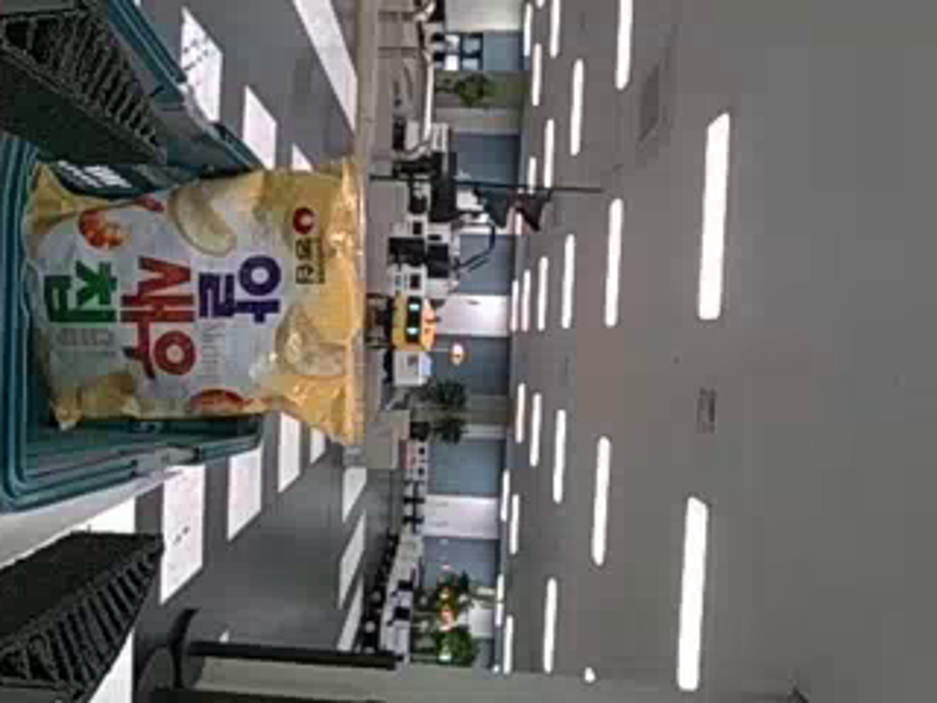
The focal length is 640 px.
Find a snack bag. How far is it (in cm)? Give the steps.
Location: (197, 279)
Edges: (192, 187), (194, 415)
Span in the image = sqrt((194 - 192)**2 + (415 - 187)**2) = 228 px
Actual span ~ 15.0 cm
Depth = focal length * actual span / span in the image = 640 * 15.0 / 228 = 42.1 cm
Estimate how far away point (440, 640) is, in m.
9.907
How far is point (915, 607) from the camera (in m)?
2.181
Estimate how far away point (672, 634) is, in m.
4.319
